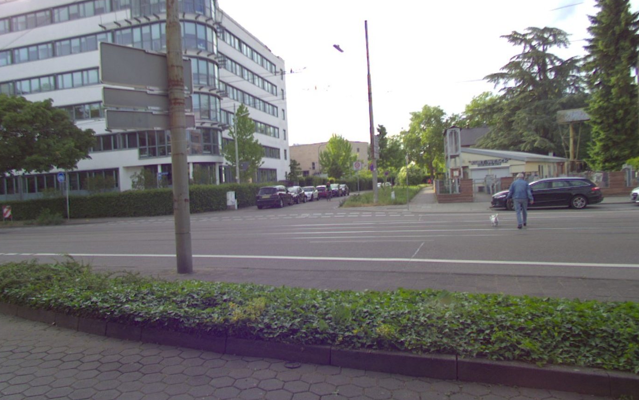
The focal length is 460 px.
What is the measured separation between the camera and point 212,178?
3726 centimetres

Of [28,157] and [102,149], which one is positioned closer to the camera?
[28,157]

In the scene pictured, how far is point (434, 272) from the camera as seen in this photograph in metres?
9.21

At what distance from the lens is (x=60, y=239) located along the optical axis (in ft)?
63.8

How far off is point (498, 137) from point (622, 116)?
113 feet

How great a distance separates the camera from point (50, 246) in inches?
648

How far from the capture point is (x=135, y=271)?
9.92 metres

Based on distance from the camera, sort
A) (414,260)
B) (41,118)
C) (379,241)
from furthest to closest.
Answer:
(41,118) > (379,241) > (414,260)

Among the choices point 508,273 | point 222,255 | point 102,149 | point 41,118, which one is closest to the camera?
point 508,273

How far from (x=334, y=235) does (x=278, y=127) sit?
5596 cm

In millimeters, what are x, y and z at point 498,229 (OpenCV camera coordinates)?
(5603, 880, 15270)

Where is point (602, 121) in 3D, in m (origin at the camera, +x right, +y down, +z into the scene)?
(24.16, -6.58, 42.27)

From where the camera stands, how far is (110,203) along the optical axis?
32066mm

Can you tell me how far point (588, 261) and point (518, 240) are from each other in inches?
116

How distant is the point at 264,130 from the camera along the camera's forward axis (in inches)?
2520

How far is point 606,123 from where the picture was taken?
136 feet

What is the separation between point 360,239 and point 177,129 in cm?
713

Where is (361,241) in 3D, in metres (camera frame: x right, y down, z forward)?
(1.19, 1.17, 13.68)

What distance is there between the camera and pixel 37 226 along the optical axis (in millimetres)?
29182

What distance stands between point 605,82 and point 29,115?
4466 cm

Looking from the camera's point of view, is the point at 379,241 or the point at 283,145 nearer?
the point at 379,241

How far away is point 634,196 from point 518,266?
18.2 m

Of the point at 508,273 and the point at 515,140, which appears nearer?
the point at 508,273
